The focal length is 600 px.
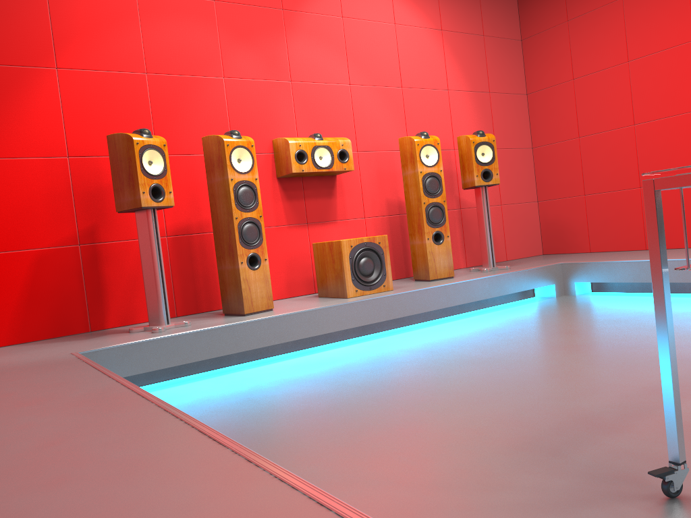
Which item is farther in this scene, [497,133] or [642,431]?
[497,133]

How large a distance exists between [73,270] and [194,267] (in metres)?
0.70

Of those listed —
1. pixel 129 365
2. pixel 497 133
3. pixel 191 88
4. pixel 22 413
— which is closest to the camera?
pixel 22 413

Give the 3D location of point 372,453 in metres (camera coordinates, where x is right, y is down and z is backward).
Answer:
(0.08, 0.56, -1.72)

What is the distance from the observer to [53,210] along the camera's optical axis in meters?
3.33

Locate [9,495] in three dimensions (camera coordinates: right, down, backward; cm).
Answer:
(-58, 41, -103)

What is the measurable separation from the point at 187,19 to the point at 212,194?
48.2 inches

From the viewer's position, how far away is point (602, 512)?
124 centimetres

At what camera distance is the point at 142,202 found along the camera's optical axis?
3026 millimetres

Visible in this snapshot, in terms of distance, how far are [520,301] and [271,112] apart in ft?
7.49

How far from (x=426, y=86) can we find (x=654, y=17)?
5.79ft

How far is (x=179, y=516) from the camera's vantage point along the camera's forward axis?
870 millimetres

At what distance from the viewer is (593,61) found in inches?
196

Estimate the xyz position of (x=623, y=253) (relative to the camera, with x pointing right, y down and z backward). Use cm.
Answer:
(217, -4, -468)

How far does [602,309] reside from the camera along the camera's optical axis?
3695 mm

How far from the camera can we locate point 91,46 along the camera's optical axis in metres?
3.47

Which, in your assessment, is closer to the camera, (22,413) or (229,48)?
(22,413)

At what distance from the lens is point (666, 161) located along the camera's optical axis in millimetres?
4569

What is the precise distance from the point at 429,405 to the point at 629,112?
370cm

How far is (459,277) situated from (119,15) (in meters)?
2.76

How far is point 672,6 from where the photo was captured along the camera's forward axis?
14.5 feet

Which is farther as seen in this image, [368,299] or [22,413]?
[368,299]

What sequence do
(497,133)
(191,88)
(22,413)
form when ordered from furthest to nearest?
(497,133)
(191,88)
(22,413)
